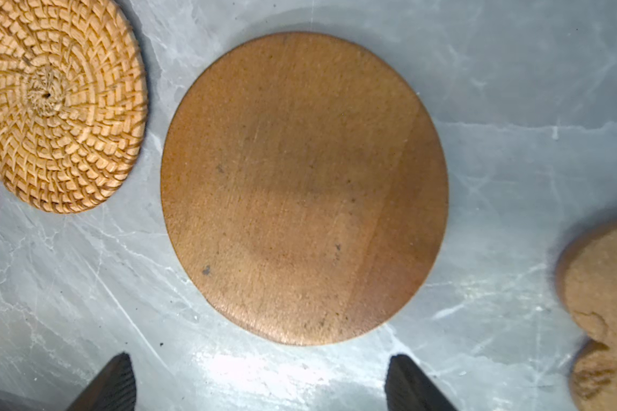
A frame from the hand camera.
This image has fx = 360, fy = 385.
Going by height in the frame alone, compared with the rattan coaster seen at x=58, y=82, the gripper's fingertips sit lower.
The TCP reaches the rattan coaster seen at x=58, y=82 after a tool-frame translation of 3.9 in to the left, 1.8 in up and 4.2 in forward.
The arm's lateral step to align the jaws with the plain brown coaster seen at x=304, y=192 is 0.5 in to the right.
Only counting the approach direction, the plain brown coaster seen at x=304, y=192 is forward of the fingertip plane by 2.1 in.
